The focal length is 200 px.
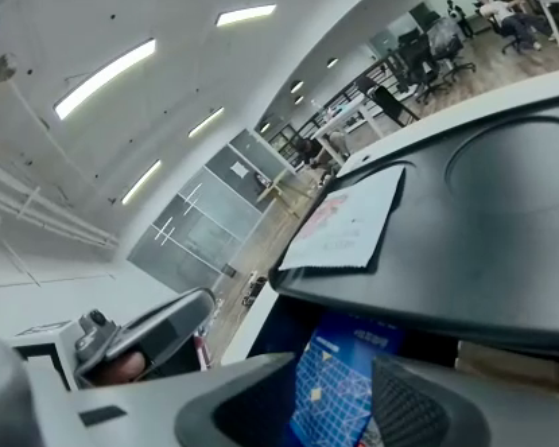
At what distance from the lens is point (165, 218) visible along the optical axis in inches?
189.70

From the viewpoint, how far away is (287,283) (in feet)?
0.52

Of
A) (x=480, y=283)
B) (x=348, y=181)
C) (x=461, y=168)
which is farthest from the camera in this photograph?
(x=348, y=181)

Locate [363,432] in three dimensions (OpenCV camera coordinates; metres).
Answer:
(0.040, 0.119, 0.072)

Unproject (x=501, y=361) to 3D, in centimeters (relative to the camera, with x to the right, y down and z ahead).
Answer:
(9.2, 5.8, 4.0)

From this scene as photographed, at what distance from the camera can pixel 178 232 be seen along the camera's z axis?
484.8cm

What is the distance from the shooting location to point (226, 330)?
2702 millimetres

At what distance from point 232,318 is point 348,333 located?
3.08 m

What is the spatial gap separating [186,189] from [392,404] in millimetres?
5644

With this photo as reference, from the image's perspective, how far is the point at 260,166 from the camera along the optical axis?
18.508 ft

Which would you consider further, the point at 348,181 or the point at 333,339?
the point at 348,181

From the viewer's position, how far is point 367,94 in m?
1.86

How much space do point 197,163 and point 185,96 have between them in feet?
5.26

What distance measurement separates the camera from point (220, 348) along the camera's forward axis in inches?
98.93

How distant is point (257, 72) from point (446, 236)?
534.1 centimetres

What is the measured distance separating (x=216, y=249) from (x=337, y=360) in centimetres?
517.0

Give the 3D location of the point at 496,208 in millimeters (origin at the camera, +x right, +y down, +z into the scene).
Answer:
(86, -10, 53)

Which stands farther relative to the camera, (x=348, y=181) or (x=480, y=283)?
(x=348, y=181)

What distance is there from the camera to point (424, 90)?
2.52 meters

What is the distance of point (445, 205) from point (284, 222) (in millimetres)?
3658

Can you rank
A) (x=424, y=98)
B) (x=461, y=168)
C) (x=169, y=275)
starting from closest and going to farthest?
1. (x=461, y=168)
2. (x=424, y=98)
3. (x=169, y=275)

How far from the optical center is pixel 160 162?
16.152 ft

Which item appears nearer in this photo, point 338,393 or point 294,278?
point 338,393
